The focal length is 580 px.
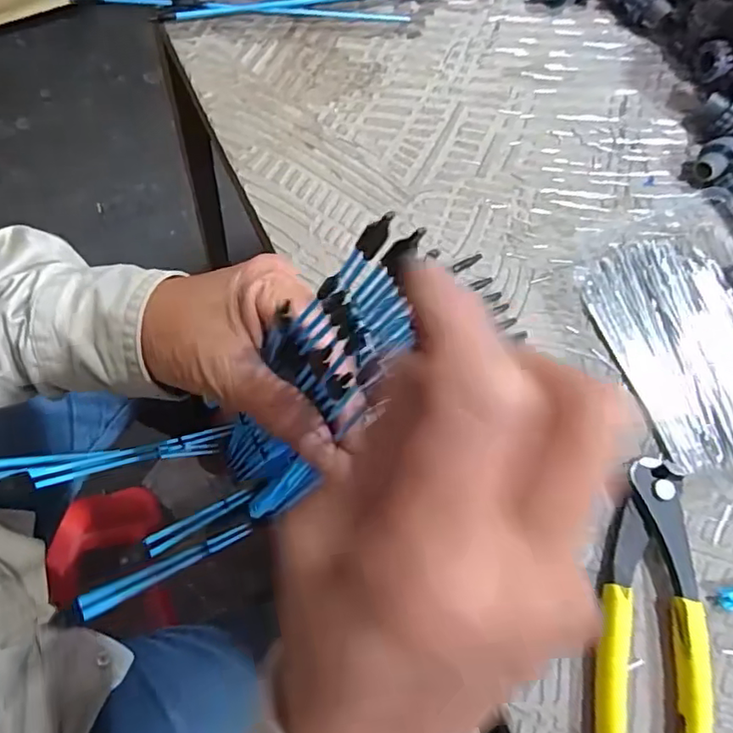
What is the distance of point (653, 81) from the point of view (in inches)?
15.89

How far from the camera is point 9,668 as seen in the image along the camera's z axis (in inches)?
12.37

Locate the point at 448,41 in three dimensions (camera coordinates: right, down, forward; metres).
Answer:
(0.048, -0.213, 0.389)

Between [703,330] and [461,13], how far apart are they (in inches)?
9.94

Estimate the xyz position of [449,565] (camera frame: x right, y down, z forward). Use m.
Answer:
(0.014, 0.038, 0.117)

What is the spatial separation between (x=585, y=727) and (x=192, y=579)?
0.78m

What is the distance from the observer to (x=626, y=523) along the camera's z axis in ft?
0.99

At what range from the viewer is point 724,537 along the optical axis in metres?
0.32

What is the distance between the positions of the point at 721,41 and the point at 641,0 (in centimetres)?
5.6

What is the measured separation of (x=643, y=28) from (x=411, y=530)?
43.0 centimetres

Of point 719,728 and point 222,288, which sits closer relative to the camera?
point 222,288

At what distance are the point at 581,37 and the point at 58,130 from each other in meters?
1.20

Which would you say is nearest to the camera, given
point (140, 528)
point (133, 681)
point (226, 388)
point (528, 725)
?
point (226, 388)

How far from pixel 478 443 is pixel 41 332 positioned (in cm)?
20.2

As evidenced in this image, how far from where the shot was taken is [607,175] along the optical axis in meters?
0.38

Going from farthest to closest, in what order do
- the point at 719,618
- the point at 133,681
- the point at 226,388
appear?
the point at 133,681, the point at 719,618, the point at 226,388

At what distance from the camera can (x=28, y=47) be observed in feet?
3.87

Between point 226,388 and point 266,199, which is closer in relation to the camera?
point 226,388

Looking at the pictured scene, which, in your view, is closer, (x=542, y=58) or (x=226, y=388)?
(x=226, y=388)

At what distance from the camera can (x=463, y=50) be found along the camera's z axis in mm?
388

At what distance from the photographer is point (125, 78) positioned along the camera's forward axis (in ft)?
3.90

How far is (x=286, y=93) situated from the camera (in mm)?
358

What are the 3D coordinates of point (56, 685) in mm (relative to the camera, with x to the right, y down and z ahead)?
(-224, 227, 384)
